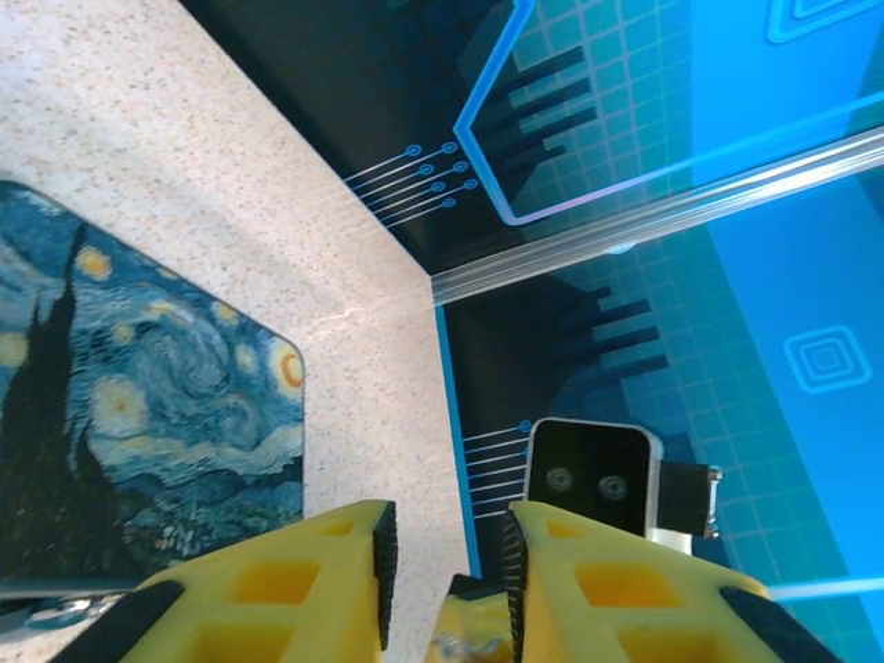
The horizontal offset in the image from the tool tip to the blue-and-yellow swirly painting is 11.5cm left.
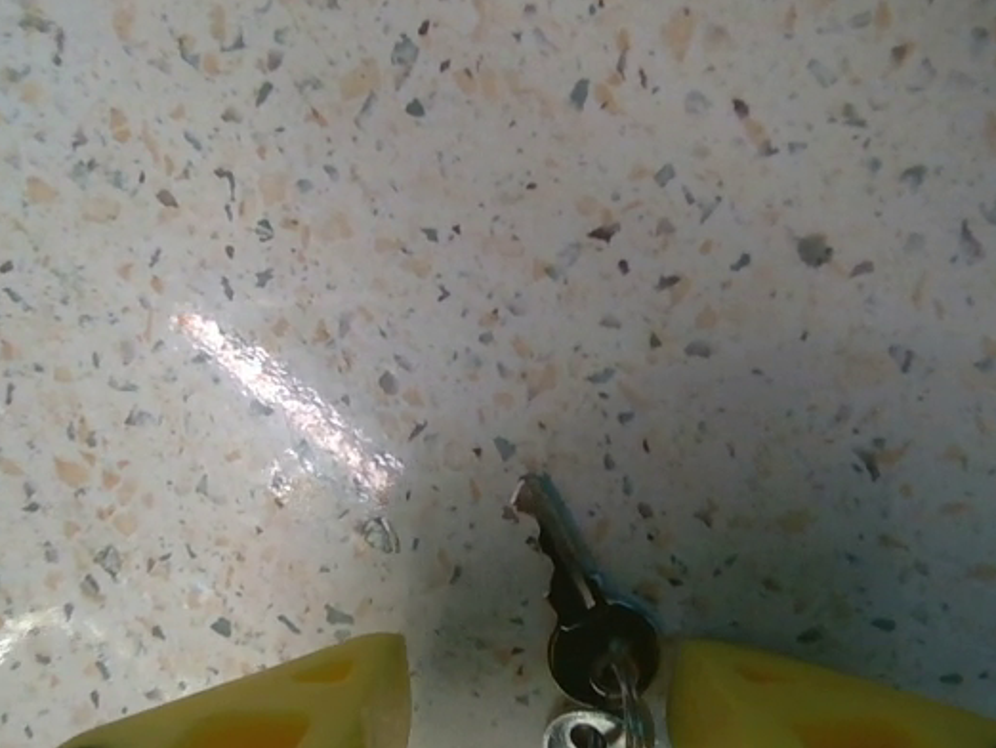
The horizontal offset in the image from the tool tip to the key at pixel <598, 632> is 0.7cm right.
